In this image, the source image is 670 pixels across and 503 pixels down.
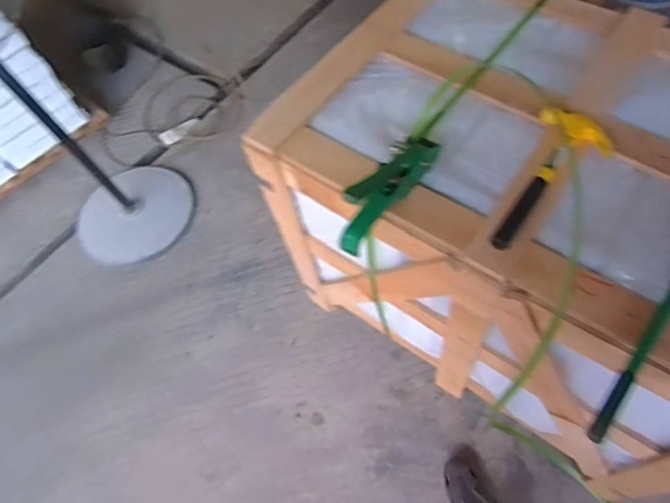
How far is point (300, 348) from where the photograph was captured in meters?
1.644

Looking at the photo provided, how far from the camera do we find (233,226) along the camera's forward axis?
190.8 centimetres

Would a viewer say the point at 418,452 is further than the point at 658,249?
Yes

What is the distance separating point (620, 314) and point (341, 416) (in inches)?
38.94

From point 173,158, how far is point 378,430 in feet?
4.054

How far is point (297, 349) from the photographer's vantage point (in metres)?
1.642

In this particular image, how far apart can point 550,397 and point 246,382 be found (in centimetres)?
98.5

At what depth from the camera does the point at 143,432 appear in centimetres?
158.0

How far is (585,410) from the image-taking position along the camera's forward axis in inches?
36.95

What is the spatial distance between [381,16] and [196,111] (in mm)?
1284

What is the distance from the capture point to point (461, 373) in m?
1.227

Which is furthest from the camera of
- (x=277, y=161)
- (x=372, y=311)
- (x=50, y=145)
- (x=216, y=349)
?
(x=50, y=145)

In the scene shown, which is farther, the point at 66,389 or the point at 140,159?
the point at 140,159

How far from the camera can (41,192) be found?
212.8cm

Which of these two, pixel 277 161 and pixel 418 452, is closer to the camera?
pixel 277 161

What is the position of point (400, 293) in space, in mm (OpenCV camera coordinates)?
(145, 92, 1055)

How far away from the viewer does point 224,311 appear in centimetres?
175.1

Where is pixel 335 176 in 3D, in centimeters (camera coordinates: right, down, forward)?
(0.4, -13.8, 91.0)

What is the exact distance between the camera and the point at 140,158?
86.30 inches

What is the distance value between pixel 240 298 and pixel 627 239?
1.305 m

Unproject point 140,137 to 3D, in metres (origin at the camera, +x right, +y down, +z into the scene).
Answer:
(-0.796, -0.476, 2.169)

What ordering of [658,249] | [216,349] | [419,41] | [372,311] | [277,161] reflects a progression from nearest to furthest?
[658,249] → [277,161] → [419,41] → [372,311] → [216,349]

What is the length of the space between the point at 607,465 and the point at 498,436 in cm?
39.1
